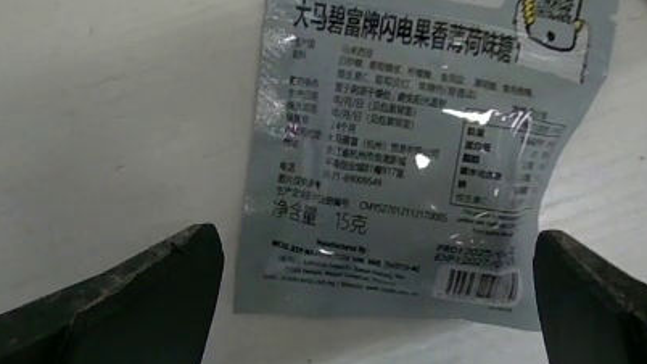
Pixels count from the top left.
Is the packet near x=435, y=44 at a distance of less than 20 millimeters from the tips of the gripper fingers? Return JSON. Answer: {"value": false}
